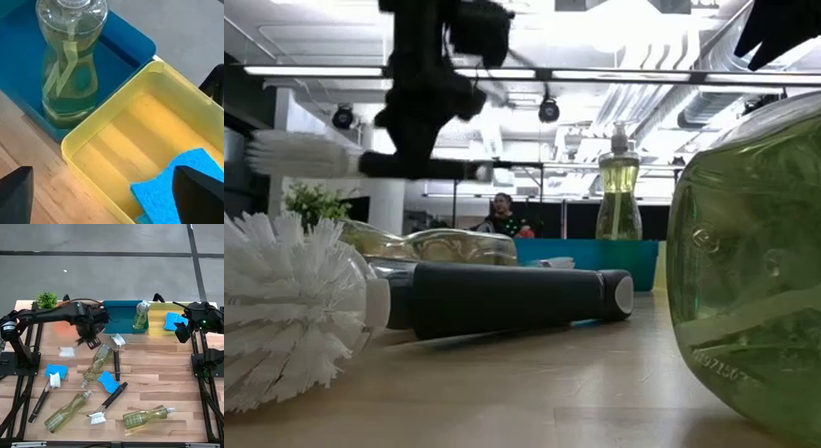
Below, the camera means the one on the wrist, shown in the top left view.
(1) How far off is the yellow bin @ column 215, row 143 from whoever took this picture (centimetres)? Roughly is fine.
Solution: 44 cm
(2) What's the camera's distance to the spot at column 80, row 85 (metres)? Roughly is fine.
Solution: 0.34 m
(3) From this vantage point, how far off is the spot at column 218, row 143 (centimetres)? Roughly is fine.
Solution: 43 cm
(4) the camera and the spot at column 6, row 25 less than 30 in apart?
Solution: yes
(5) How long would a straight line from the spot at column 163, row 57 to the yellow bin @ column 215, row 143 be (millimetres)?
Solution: 1228 mm
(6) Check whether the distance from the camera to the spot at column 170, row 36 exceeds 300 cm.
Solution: no
